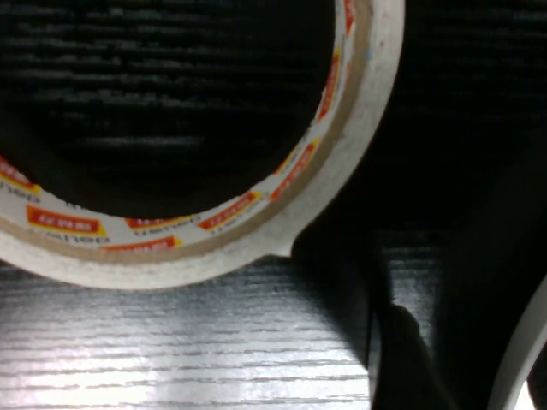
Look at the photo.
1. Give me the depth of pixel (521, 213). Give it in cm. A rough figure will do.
Approx. 12 centimeters
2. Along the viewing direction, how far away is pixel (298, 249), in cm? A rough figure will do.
Approx. 12 centimeters
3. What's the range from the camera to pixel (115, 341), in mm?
Approx. 122 millimeters
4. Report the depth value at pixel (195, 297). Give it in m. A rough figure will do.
Approx. 0.12 meters
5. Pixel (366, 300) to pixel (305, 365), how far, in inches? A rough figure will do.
Approx. 1 inch
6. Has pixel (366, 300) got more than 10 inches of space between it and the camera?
Nope
